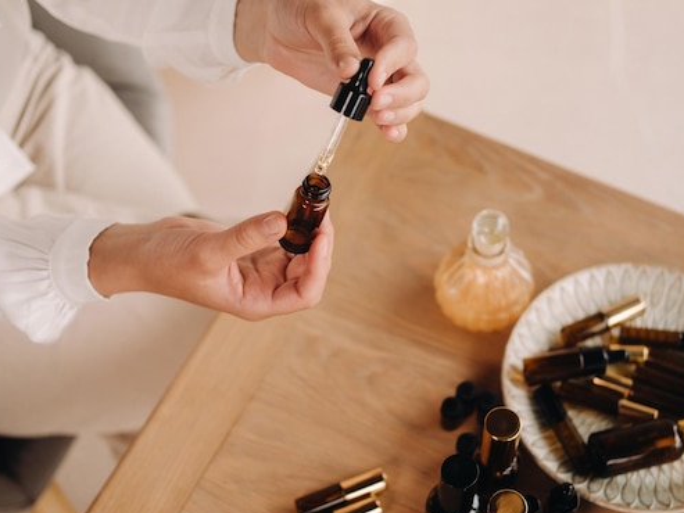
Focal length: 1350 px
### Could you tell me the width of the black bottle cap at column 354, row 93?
2.3 cm

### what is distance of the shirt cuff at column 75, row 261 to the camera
101.0 cm

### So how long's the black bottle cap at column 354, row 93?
4.1 cm

